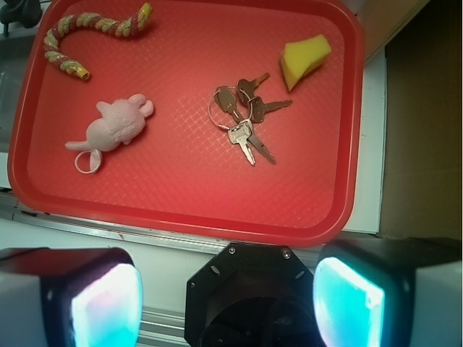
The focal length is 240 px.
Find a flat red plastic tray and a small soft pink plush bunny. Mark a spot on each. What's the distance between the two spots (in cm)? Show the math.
Flat red plastic tray: pixel (189, 196), depth ≈ 28.1 cm
Small soft pink plush bunny: pixel (113, 127), depth ≈ 25.4 cm
Difference across the image ≈ 11.0 cm
Depth difference = 28.1 − 25.4 = 2.7 cm
Total distance = √(difference across the image² + depth difference²) = √(11.0² + 2.7²) = 11.3 cm
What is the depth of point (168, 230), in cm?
27.1
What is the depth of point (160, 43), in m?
0.293
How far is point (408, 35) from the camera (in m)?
0.243
